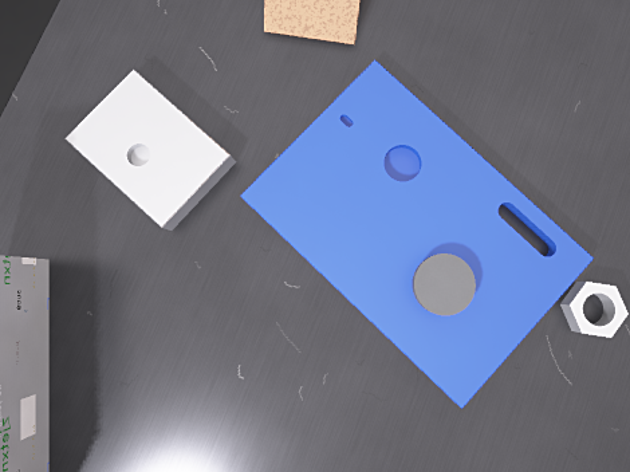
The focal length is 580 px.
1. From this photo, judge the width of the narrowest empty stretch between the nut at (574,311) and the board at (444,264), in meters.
about 0.004 metres
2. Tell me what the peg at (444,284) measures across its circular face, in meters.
about 0.030 metres
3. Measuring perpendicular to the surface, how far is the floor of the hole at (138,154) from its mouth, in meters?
about 0.006 metres
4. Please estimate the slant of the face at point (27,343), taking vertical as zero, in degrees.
about 0°
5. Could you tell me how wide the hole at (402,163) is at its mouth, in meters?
about 0.020 metres
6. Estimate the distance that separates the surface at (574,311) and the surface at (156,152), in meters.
about 0.225 metres
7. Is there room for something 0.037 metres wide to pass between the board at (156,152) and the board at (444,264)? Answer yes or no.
no
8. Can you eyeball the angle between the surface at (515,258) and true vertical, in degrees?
about 90°
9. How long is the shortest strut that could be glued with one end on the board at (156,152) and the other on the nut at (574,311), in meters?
about 0.187 metres
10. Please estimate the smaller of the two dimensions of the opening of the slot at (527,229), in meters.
about 0.009 metres
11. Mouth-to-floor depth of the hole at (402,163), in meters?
about 0.007 metres
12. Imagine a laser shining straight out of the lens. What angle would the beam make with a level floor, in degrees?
about 84°
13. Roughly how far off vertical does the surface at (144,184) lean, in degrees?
about 90°
